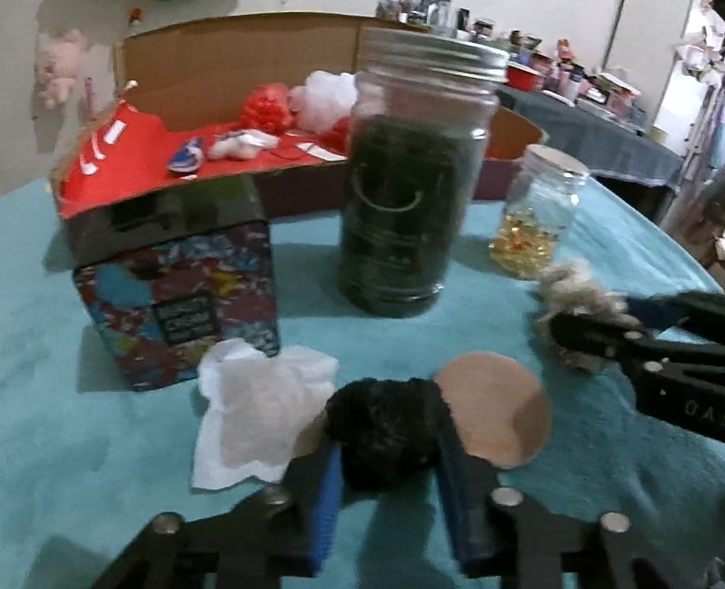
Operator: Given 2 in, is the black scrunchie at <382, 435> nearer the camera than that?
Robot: No
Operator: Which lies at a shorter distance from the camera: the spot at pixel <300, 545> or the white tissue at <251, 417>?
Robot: The spot at pixel <300, 545>
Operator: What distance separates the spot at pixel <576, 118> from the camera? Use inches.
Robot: 31.8 in
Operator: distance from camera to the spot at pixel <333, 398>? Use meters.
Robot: 0.110 m
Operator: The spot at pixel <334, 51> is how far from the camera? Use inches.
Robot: 15.0 in
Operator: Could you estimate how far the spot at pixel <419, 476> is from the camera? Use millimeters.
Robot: 117 mm
